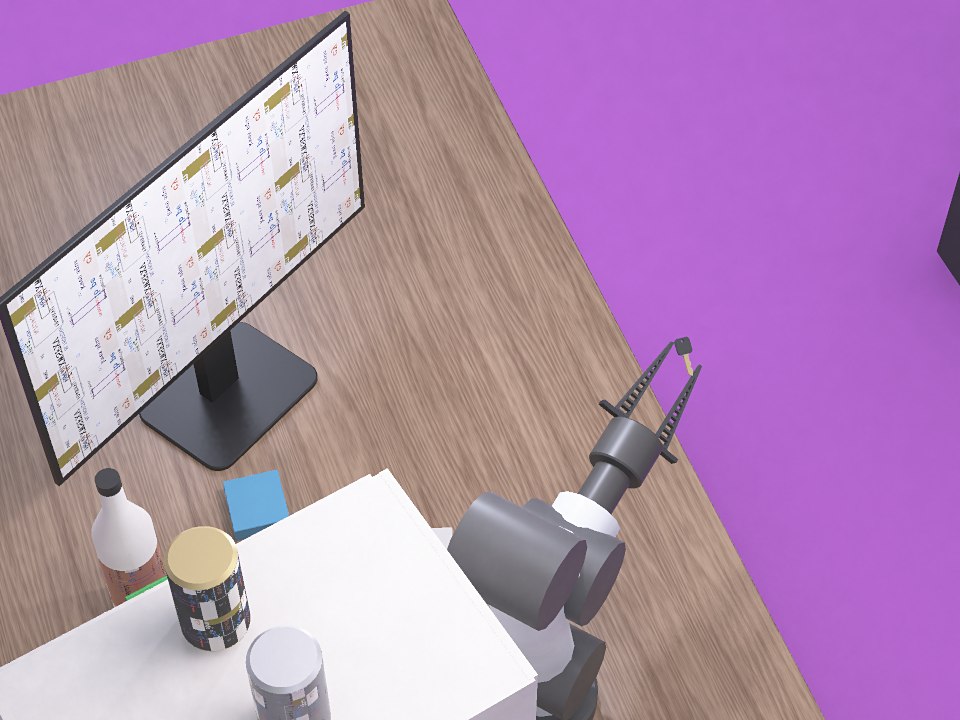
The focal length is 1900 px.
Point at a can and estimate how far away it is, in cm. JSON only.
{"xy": [287, 675], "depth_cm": 162.1}
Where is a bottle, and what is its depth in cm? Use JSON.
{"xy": [124, 540], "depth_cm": 231.9}
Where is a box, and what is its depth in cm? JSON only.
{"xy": [255, 503], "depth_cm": 256.5}
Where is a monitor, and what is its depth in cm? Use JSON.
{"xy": [194, 275], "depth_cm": 245.2}
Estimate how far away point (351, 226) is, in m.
2.893
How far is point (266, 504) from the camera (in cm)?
256.4
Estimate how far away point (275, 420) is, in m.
2.666
